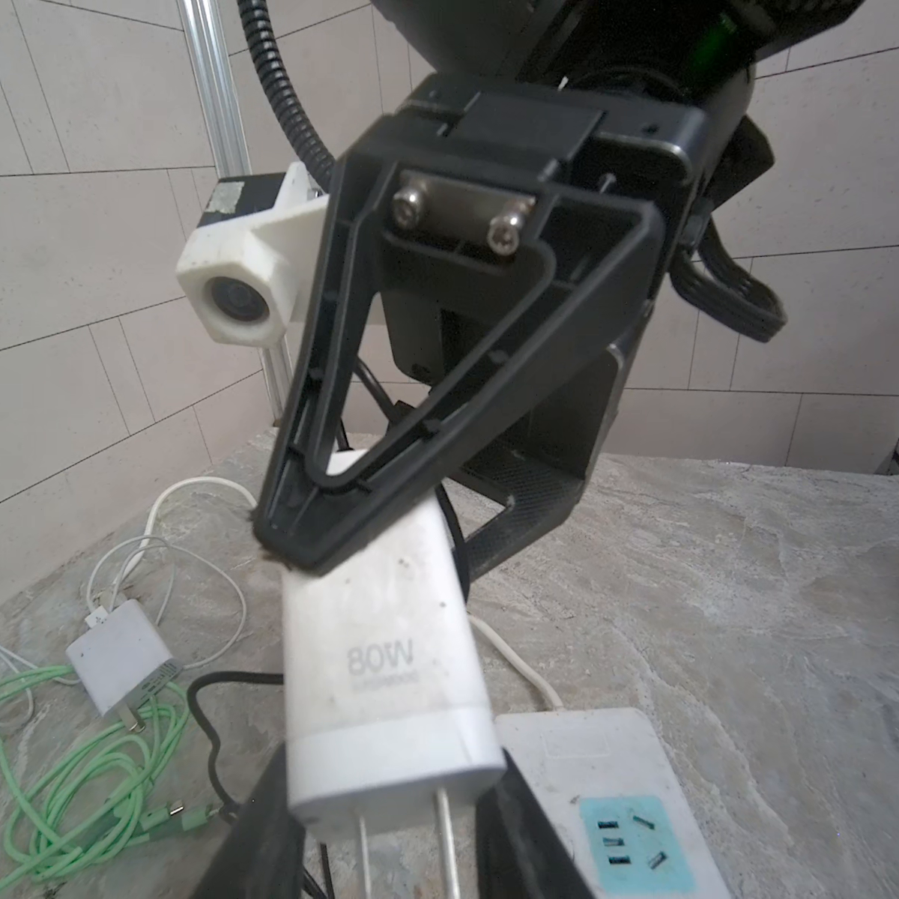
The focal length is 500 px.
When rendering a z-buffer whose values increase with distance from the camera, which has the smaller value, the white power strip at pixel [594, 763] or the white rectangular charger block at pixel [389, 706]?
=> the white rectangular charger block
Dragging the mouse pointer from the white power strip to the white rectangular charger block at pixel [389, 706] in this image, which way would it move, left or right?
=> left
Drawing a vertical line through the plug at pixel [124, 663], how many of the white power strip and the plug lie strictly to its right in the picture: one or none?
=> one
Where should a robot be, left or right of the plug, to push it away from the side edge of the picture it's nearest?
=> left
